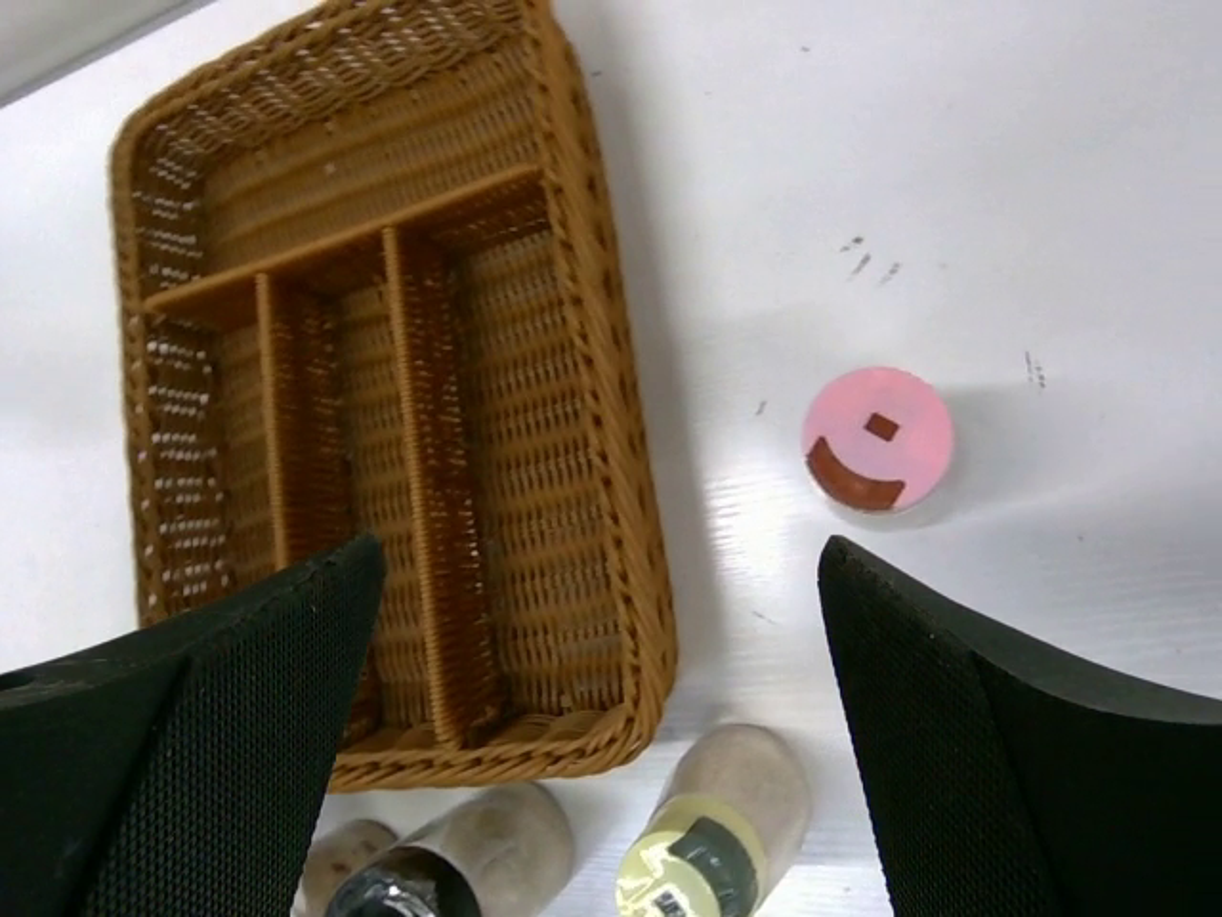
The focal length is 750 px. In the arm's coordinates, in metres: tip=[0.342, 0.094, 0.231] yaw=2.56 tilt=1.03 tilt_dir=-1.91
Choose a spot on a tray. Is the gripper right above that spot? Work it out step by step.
Tray: pixel (375, 319)
Where the gripper would land: (792, 541)
Error right in the image: about -0.232 m
Error up in the image: about 0.126 m
Image right, in the arm's axes = (cos(yaw), sin(yaw)) = (cos(2.56), sin(2.56)) = (-0.836, 0.549)
Image up, in the arm's axes = (-sin(yaw), cos(yaw)) = (-0.549, -0.836)
Move = error right * image right + error up * image up = -0.232 * (-0.836, 0.549) + 0.126 * (-0.549, -0.836) = (0.125, -0.233) m
New position = tip + move = (0.342, 0.094) + (0.125, -0.233) = (0.467, -0.139) m
Length of the move = sqrt(0.125^2 + (-0.233)^2) = 0.264 m
Lined up (within 0.02 m)? 0.264 >= 0.02, so no
